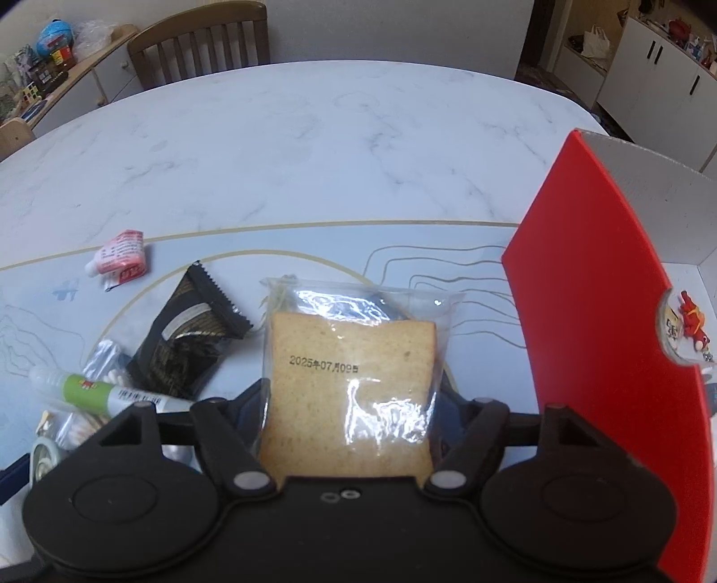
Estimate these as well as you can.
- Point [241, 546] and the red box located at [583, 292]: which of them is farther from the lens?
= red box located at [583, 292]
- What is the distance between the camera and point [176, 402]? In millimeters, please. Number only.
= 138
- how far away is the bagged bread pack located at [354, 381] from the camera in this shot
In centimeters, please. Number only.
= 12.3
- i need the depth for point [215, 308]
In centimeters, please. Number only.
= 15.7
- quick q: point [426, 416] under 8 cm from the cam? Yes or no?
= No.
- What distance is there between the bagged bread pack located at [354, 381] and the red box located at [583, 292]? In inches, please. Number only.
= 4.3
